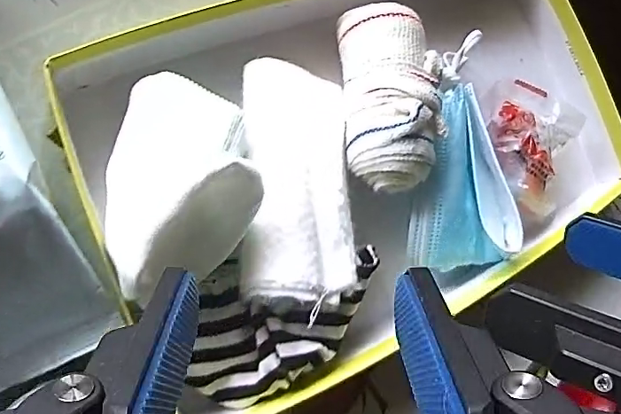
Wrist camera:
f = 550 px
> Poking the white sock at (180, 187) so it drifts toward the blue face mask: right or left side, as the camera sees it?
left
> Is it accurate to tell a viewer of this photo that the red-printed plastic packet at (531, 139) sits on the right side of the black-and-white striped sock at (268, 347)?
yes
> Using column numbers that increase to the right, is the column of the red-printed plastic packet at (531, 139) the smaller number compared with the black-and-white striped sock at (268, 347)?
no
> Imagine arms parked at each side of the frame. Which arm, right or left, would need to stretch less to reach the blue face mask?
right
